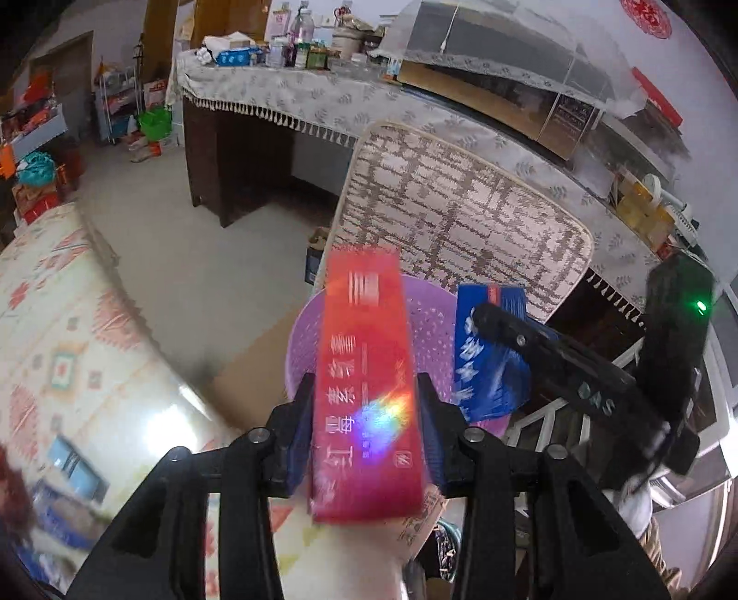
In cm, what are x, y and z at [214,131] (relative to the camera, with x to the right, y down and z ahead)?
(-68.2, -78.6, 95.1)

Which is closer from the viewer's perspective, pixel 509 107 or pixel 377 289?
pixel 377 289

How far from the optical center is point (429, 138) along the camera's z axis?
35.7 cm

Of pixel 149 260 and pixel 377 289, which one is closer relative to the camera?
pixel 377 289

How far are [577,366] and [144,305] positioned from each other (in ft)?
4.71

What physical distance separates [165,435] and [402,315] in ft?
0.66

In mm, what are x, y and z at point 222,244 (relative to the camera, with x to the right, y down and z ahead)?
(-759, -329, 1317)

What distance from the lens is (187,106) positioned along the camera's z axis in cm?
91.8

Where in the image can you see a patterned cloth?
[69,323]

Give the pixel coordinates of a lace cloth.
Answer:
(300, 102)

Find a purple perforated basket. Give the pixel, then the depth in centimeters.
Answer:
(429,333), 31.0 centimeters

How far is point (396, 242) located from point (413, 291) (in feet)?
0.62

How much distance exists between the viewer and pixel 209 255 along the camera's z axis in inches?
49.38

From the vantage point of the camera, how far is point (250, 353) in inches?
18.35

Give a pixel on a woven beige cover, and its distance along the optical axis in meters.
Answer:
(461, 217), 0.383 meters

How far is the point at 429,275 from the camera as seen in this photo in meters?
0.46

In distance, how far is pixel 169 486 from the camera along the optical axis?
50 mm

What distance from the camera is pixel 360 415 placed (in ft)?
0.34

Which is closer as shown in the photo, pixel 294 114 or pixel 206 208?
pixel 294 114

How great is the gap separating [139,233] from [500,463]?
6.150 ft

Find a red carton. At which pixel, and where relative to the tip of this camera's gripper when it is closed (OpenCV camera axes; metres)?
(365, 369), offset (-0.001, -0.010, -0.018)

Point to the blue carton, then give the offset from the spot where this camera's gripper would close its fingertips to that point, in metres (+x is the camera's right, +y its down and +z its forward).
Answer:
[489,369], offset (0.077, 0.004, 0.034)

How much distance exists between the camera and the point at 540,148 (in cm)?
51.7
